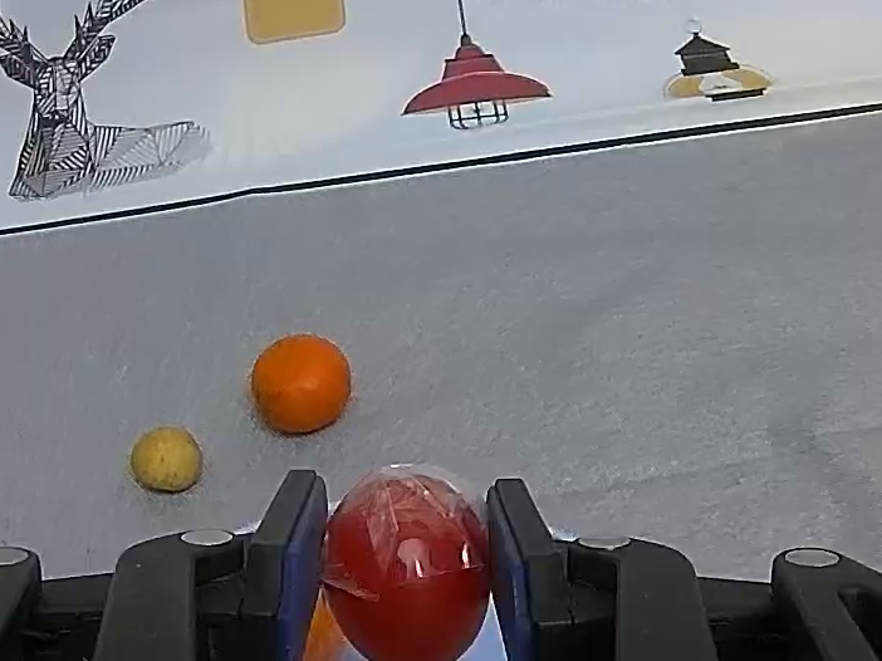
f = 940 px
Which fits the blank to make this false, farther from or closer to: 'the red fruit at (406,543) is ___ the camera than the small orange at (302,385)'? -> farther from
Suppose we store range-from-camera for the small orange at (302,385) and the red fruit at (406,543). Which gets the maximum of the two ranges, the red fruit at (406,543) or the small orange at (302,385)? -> the small orange
